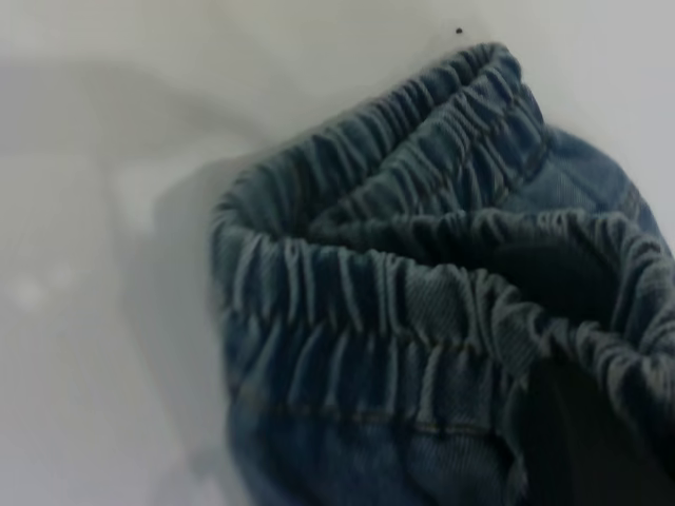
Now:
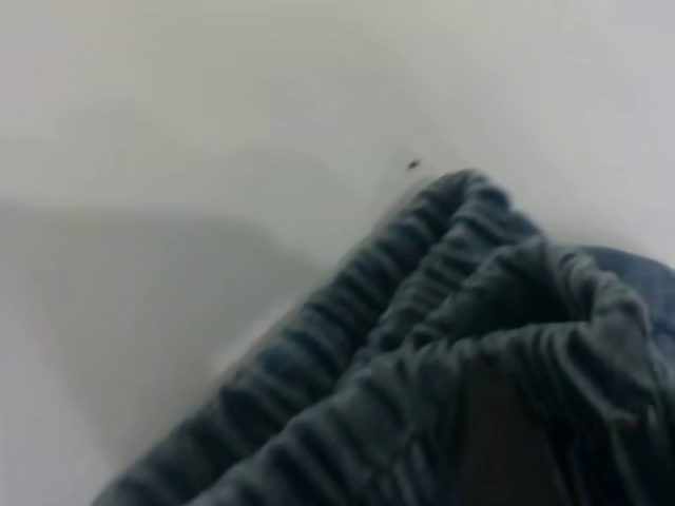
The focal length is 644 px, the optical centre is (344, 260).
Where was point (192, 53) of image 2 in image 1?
out of view
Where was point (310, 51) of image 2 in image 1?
out of view
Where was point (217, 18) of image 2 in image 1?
out of view
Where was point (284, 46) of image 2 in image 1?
out of view
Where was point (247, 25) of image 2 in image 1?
out of view
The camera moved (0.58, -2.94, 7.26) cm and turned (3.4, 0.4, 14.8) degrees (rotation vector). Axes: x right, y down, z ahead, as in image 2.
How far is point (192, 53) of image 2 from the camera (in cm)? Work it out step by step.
In image 1: out of view, so can't triangulate
Estimated depth ≈ 27.0 cm
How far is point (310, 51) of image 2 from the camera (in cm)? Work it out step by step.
In image 1: out of view, so can't triangulate
Estimated depth ≈ 30.3 cm
